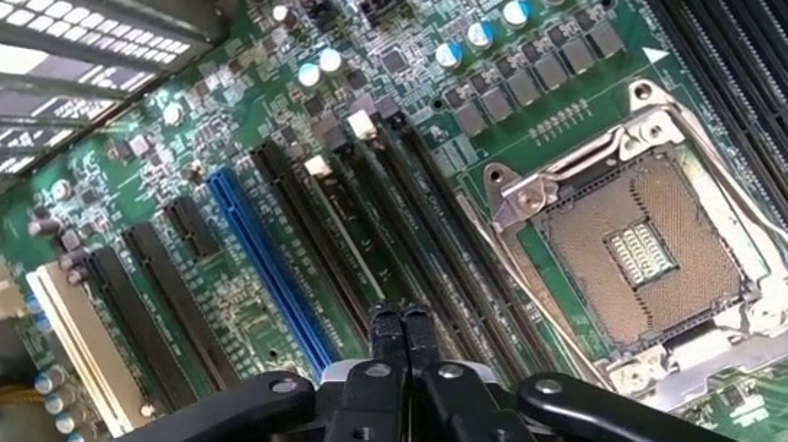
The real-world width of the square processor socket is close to 0.048 meters.
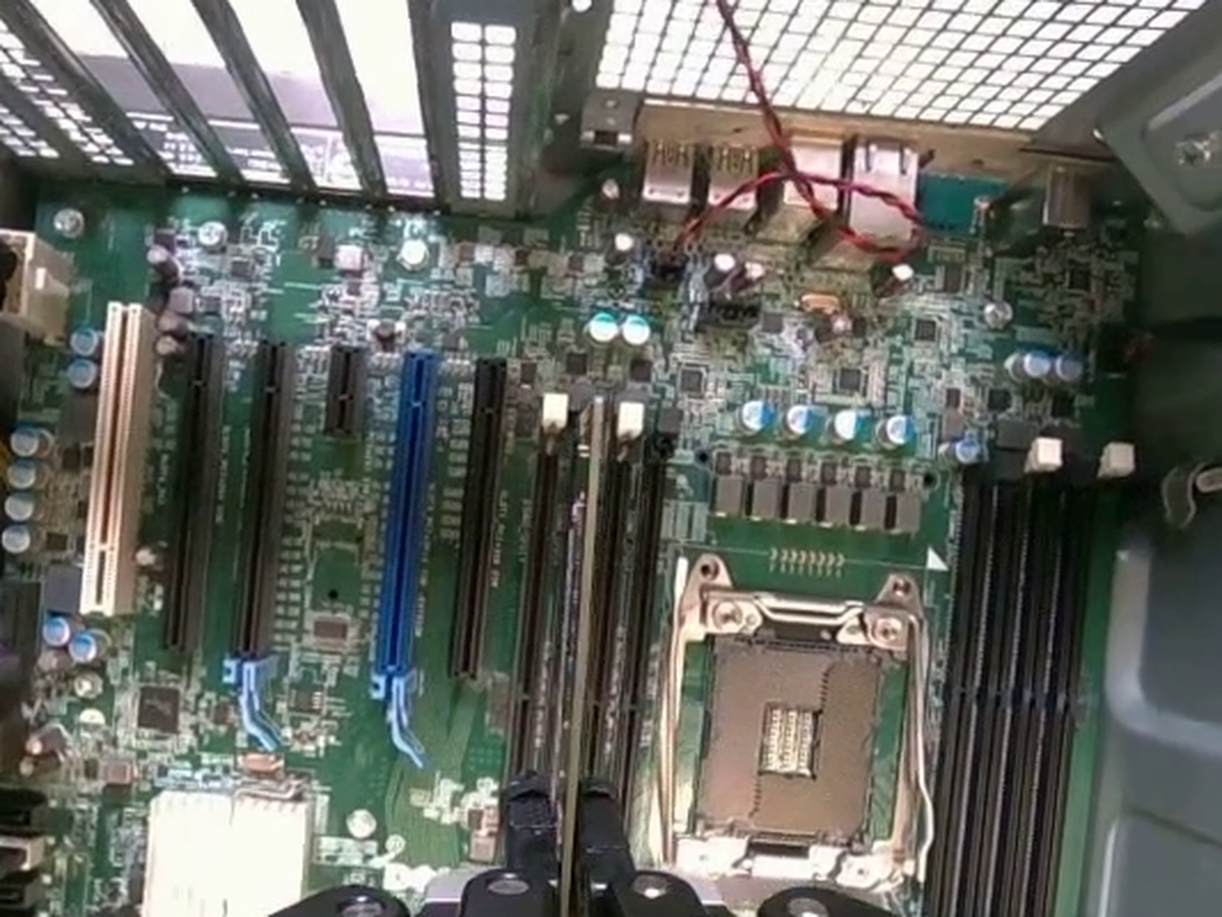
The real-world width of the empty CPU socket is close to 0.046 meters.
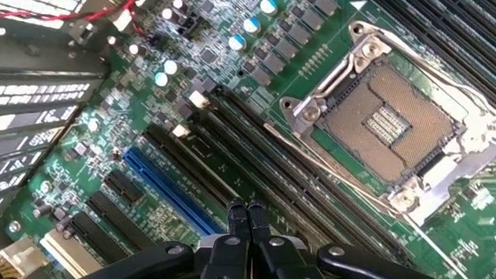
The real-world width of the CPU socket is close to 0.058 meters.
